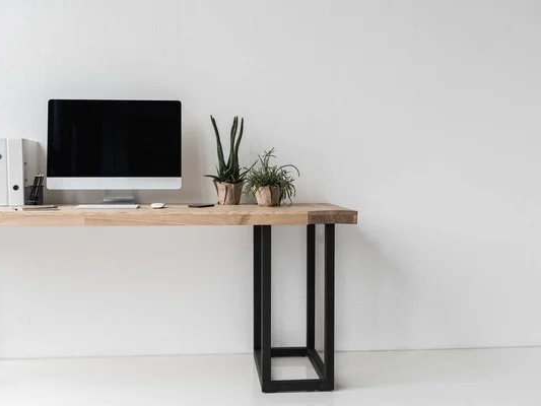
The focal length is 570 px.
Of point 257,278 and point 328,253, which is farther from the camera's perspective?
point 257,278

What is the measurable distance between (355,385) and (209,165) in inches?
48.4

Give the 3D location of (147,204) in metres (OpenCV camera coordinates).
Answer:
(-0.58, 0.01, 2.69)

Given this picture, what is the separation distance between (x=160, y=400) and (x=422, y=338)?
1397 mm

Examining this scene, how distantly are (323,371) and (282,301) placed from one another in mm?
508

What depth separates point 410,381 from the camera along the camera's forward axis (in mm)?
2461

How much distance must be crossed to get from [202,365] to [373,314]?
2.94 ft

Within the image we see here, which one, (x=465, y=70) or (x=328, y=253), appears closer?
(x=328, y=253)

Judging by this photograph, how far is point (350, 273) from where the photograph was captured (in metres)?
2.89

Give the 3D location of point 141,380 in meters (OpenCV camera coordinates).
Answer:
(-0.56, 0.77, 2.48)

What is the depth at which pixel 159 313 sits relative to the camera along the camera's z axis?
281cm

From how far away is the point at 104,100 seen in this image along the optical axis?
2.59 m

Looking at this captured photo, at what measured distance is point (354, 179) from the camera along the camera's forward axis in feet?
9.37

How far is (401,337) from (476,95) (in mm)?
1298

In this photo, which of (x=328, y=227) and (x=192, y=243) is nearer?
(x=328, y=227)

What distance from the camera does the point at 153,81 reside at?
2762mm

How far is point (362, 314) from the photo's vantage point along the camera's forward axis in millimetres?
2900

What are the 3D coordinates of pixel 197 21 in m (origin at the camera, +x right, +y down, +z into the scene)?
(-0.35, -0.88, 2.76)

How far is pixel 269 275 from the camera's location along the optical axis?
230 cm

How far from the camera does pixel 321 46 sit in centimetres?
281

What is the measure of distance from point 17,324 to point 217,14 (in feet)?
5.85
